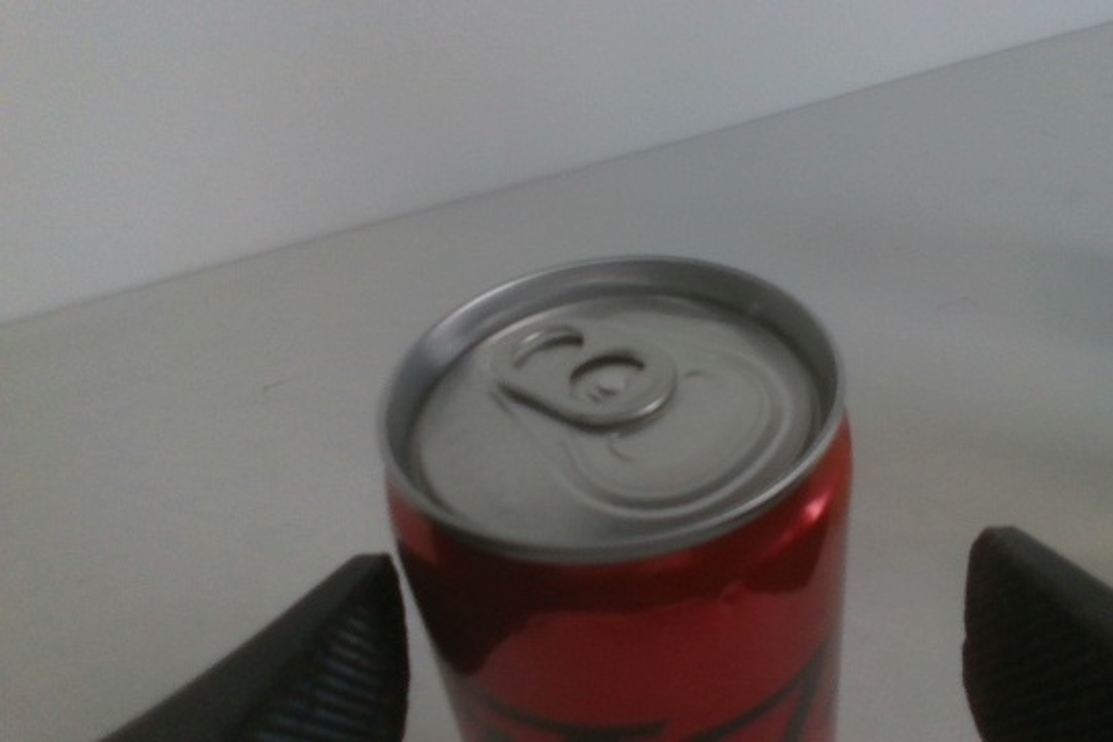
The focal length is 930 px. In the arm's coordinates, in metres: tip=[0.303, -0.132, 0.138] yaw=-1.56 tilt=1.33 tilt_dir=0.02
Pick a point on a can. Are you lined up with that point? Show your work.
Can: at (617, 514)
Going straight down, the gripper lands at: (690, 613)
Error right in the image ~ -0.007 m
Error up in the image ~ -0.009 m (as if seen from straight overhead; perspective puts the point's pixel above the landing spot)
Image right, in the arm's axes = (cos(yaw), sin(yaw)) = (cos(-1.56), sin(-1.56)) = (0.011, -1.000)
Image up, in the arm's axes = (-sin(yaw), cos(yaw)) = (1.000, 0.011)
Move = error right * image right + error up * image up = -0.007 * (0.011, -1.000) + (-0.009) * (1.000, 0.011) = (-0.009, 0.007) m
New position = tip + move = (0.303, -0.132) + (-0.009, 0.007) = (0.294, -0.125) m
Distance to move = sqrt((-0.009)**2 + 0.007**2) = 0.011 m
Lined up (within 0.02 m)? 0.011 < 0.02, so yes
